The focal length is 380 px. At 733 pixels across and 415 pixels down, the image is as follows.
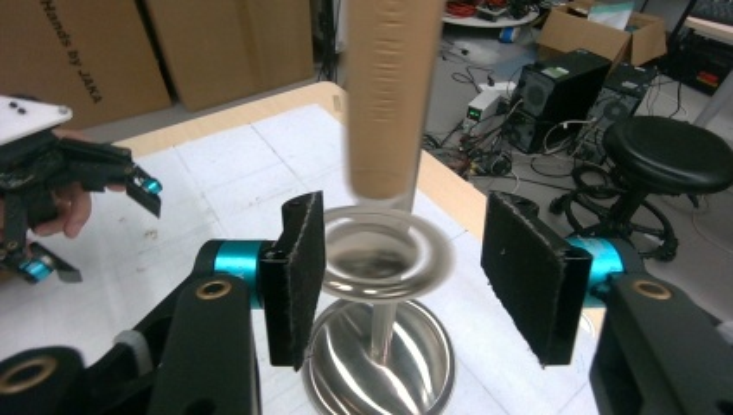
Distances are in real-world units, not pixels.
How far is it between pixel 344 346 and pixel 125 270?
27.3cm

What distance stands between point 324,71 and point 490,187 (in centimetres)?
106.6

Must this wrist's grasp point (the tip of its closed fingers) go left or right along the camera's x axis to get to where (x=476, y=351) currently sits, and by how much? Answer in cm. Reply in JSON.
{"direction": "right", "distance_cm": 9.9}

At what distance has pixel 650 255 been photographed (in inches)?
45.15

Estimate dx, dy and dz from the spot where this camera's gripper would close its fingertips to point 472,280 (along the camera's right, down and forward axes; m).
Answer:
(0.113, 0.078, 0.314)

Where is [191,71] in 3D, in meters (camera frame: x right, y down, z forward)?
(-0.831, -0.643, 1.777)

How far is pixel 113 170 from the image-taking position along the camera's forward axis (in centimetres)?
34.4

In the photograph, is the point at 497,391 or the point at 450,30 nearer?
the point at 497,391

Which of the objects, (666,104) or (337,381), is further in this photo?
(666,104)

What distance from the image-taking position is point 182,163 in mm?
572

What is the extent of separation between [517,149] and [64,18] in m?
1.958

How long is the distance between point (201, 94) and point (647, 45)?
2.489m

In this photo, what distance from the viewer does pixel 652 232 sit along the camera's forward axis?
118.0 cm

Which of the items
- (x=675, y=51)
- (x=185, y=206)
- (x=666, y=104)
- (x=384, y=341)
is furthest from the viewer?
(x=675, y=51)

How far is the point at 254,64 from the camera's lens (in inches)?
76.56

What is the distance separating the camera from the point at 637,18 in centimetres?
218.8

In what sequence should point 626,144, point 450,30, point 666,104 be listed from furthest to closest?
point 450,30
point 666,104
point 626,144

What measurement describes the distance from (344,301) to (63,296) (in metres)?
0.307

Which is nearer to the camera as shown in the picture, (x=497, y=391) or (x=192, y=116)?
(x=497, y=391)

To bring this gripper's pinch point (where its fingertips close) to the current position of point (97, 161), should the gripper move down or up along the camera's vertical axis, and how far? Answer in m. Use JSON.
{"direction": "up", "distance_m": 0.048}

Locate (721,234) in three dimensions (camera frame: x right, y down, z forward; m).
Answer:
(1.322, 0.102, 1.388)

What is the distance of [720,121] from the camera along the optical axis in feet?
6.568

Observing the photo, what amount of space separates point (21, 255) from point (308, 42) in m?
2.007

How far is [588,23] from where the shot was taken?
6.932ft

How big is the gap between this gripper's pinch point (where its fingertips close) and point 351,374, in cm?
27.6

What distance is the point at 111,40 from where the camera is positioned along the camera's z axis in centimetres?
161.2

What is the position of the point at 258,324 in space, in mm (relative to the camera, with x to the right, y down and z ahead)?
(-110, 120, 385)
